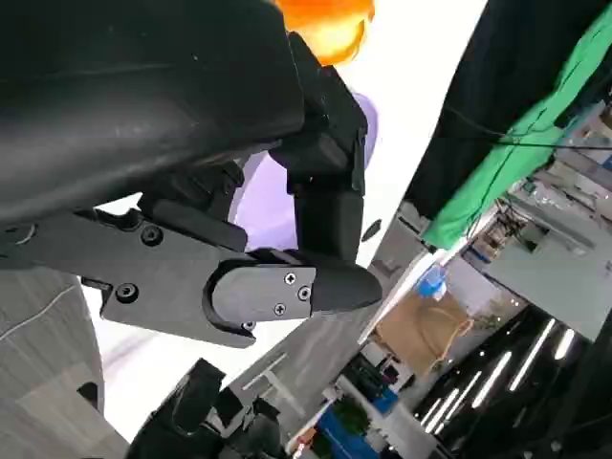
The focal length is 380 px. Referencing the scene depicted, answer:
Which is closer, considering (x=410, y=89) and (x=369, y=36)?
(x=369, y=36)

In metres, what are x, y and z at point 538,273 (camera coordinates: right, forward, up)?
(0.749, 1.230, -0.139)

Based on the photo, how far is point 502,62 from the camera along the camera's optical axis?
66.8 centimetres

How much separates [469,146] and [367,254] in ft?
1.033

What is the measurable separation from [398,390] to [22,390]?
5.475 m

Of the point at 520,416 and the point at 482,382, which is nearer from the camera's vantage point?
the point at 520,416

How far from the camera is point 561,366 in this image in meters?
3.928

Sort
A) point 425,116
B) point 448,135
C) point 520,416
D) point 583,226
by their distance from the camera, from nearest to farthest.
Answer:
point 425,116 < point 448,135 < point 583,226 < point 520,416

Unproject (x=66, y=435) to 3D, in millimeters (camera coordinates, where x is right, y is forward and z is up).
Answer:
(-1119, 1702, -941)

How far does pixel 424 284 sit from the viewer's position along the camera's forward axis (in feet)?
4.454

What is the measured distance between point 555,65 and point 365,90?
440 millimetres

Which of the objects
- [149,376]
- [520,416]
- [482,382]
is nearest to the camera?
[149,376]

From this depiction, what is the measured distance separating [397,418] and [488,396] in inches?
53.73

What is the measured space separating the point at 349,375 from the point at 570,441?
3143 mm

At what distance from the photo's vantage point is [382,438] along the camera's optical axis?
5365 mm

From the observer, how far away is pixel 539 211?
4.471 ft

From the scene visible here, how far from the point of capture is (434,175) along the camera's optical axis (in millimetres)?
875

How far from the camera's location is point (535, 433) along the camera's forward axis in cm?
366.6

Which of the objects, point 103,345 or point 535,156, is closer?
point 103,345

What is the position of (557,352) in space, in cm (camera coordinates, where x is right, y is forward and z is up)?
(274.7, 416.2, -136.5)

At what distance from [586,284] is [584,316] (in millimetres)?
120

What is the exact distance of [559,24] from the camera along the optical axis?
588mm

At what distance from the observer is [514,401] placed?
169.53 inches
